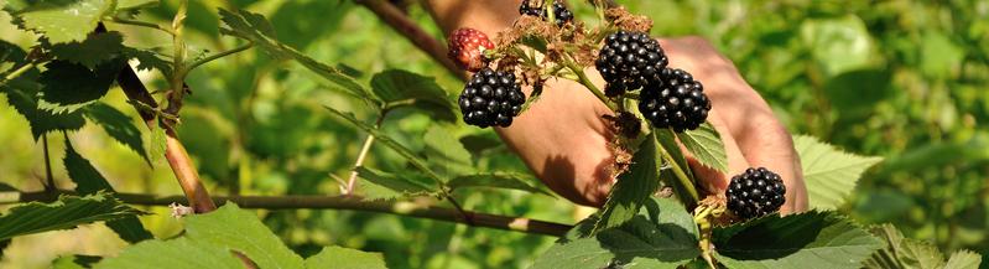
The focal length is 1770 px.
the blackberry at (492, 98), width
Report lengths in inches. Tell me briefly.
A grasp on the blackberry at (492, 98) requires a jaw opening of about 0.8 in.
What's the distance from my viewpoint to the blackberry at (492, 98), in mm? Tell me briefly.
The estimated depth of the blackberry at (492, 98) from the camera is 566 mm.
